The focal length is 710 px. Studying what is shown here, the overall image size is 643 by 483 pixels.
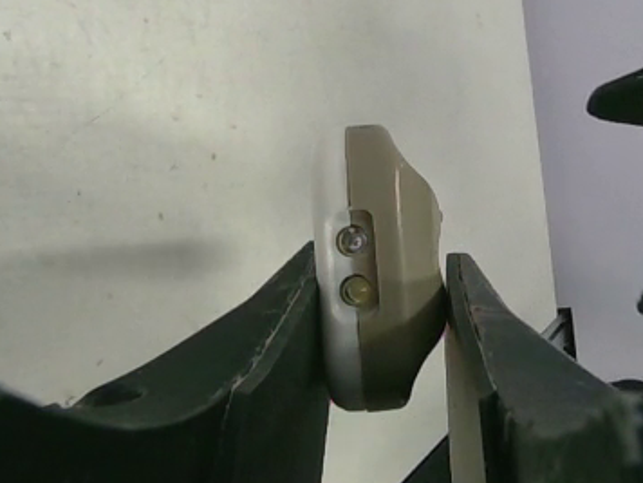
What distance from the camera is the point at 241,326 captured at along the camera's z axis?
102 mm

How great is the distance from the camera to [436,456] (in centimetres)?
46.9

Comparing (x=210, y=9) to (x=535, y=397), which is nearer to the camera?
(x=535, y=397)

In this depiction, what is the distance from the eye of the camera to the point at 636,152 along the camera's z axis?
0.763m

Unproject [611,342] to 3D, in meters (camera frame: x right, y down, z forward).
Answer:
(0.340, 0.120, 0.811)

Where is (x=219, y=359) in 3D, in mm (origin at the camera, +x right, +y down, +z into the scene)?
(-12, 14, 91)

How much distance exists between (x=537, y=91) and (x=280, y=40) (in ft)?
1.798

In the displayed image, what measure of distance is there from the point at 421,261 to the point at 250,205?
20.4cm

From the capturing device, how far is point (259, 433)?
0.265ft

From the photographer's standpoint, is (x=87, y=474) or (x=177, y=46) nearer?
(x=87, y=474)

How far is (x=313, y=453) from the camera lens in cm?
12.1

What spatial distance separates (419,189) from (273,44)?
9.26 inches

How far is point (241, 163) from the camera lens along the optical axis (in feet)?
1.023

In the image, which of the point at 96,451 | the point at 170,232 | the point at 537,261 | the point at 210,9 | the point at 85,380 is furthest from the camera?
the point at 537,261

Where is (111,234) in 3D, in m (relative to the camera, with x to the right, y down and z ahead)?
(-0.069, -0.003, 0.248)

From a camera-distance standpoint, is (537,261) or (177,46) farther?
(537,261)

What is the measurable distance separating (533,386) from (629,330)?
31.39 inches

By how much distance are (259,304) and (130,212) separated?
0.515ft

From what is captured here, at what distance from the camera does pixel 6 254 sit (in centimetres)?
21.5

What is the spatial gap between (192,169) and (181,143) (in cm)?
1.1

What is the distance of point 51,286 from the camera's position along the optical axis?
0.227 metres

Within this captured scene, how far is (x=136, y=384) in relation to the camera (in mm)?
83

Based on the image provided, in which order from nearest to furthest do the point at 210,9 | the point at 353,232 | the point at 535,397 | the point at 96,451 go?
the point at 96,451, the point at 535,397, the point at 353,232, the point at 210,9
